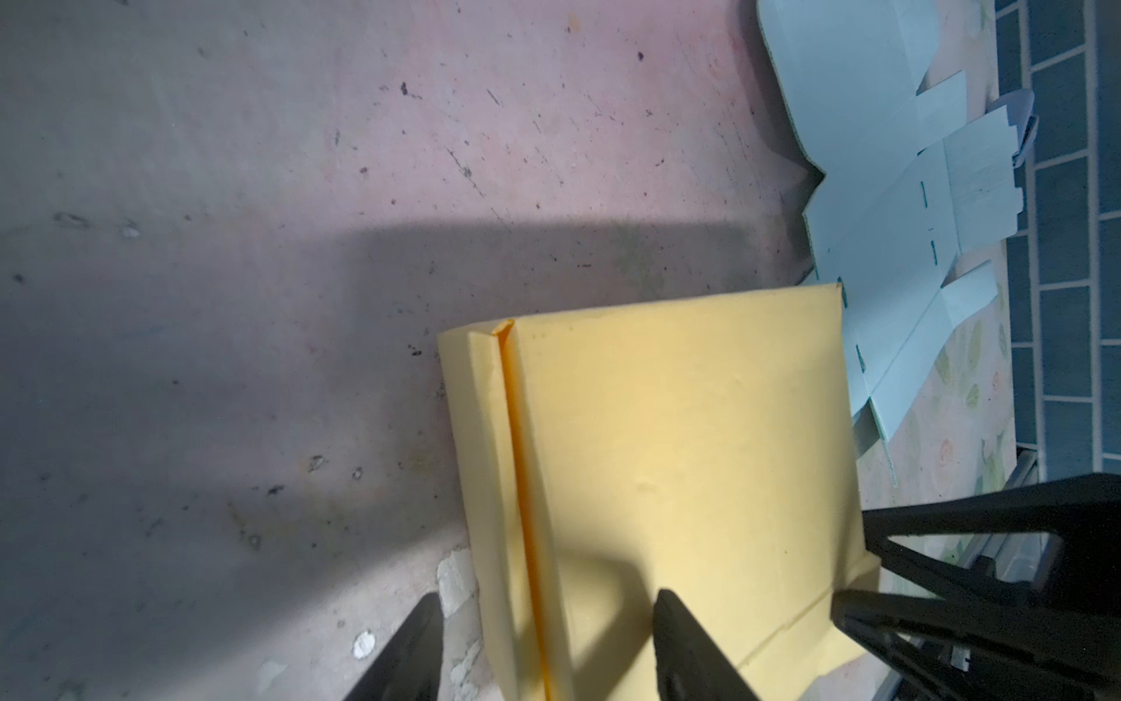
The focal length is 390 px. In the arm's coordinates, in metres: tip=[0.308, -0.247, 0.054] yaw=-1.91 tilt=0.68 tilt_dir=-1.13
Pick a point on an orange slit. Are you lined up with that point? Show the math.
Orange slit: at (521, 485)
Going straight down, the gripper lands at: (541, 611)
Offset right in the picture ≈ -0.006 m
Offset up in the picture ≈ 0.029 m
Picture right, in the arm's axes = (cos(yaw), sin(yaw)) = (cos(-1.91), sin(-1.91)) = (-0.333, -0.943)
Picture up, in the arm's axes = (-sin(yaw), cos(yaw)) = (0.943, -0.333)
Move = offset right × picture right + offset up × picture up = -0.006 × (-0.333, -0.943) + 0.029 × (0.943, -0.333) = (0.029, -0.004) m
Goal = tip + move = (0.308, -0.247) + (0.029, -0.004) = (0.337, -0.251) m
Length of the move = √(0.029² + (-0.004)²) = 0.029 m
Lined up (within 0.02 m)? 0.029 ≥ 0.02, so no
